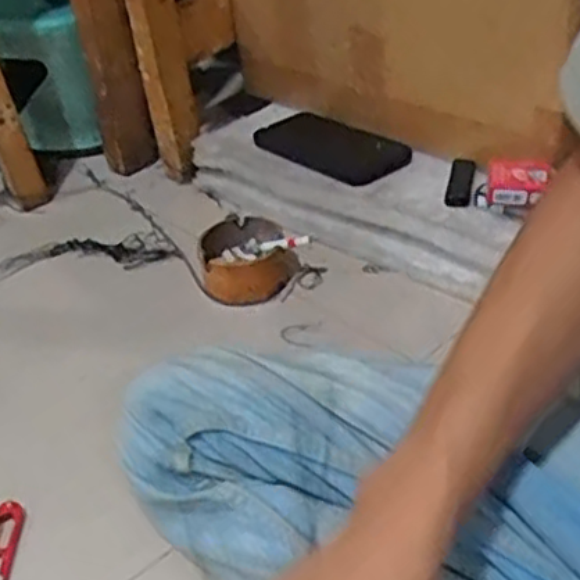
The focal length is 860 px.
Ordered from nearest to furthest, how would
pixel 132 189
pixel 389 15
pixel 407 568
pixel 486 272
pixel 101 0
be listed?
1. pixel 407 568
2. pixel 486 272
3. pixel 389 15
4. pixel 101 0
5. pixel 132 189

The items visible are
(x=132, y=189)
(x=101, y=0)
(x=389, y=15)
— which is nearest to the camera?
(x=389, y=15)

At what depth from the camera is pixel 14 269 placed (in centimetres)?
87.7

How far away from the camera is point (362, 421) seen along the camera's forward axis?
49.9 centimetres

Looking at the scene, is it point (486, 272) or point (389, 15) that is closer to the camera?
point (486, 272)

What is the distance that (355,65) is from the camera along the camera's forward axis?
0.86 m

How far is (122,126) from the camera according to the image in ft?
3.21

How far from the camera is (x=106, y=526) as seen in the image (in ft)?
1.99

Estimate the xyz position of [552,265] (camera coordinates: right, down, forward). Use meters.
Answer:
(0.129, -0.012, 0.428)

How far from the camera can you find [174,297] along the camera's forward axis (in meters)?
0.83

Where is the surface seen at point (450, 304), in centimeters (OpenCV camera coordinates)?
(14.0, 1.2, 75.8)

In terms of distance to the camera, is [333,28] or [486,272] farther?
[333,28]

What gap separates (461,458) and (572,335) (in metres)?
0.09

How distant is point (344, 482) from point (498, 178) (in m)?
0.34

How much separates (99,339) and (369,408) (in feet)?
1.19

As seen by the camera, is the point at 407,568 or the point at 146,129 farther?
the point at 146,129

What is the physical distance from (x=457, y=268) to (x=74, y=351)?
350 mm

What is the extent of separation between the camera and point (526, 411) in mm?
425

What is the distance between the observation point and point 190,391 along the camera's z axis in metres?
0.53

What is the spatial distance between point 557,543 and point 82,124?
31.21 inches

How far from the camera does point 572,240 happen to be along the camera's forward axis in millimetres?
429

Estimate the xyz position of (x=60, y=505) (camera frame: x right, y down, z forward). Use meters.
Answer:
(-0.168, 0.158, 0.626)

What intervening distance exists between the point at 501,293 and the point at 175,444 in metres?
0.21
